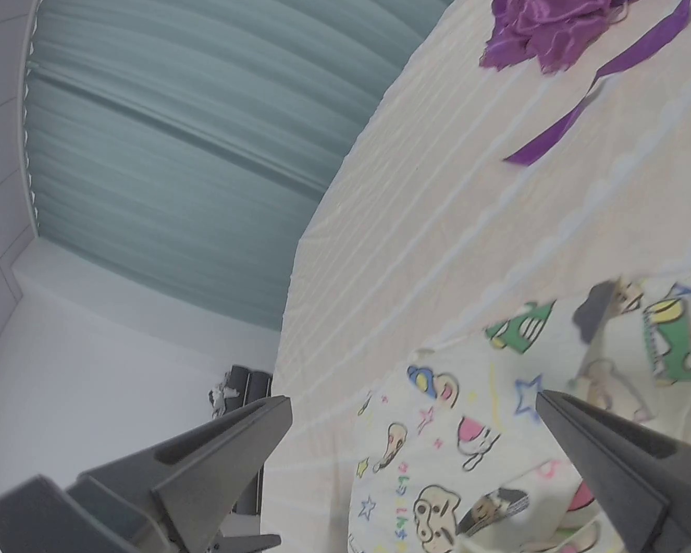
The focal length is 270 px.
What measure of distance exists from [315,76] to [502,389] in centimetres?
154.8

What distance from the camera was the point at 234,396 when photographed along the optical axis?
213.8 cm

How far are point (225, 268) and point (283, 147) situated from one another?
1.103 metres

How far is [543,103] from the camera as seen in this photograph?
0.650 feet

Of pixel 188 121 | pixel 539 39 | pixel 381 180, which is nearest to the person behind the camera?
pixel 539 39

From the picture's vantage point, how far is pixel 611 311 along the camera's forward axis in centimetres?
8.9

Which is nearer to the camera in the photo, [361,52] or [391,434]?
[391,434]

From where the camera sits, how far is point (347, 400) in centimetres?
39.7

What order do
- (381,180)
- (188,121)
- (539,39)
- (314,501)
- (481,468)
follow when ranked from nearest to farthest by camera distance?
(481,468)
(539,39)
(314,501)
(381,180)
(188,121)

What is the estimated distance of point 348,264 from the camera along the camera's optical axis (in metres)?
0.597

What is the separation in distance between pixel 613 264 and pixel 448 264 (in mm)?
169

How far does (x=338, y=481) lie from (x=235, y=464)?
0.367m

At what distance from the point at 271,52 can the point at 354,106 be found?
0.516 metres

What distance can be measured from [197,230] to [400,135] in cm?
176.4

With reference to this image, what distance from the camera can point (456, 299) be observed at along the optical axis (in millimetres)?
246

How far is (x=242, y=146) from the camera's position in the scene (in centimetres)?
147.4

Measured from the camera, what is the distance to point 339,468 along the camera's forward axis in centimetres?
34.9

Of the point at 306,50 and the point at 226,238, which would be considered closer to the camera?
the point at 306,50

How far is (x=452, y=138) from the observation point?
1.161 feet

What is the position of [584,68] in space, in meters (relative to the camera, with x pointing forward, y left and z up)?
(0.151, -0.221, 0.208)

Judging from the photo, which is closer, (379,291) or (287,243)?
(379,291)

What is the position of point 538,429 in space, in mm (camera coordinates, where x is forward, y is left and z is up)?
(111, -100, -86)

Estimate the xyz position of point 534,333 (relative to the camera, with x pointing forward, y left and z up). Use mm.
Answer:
(125, -104, -34)
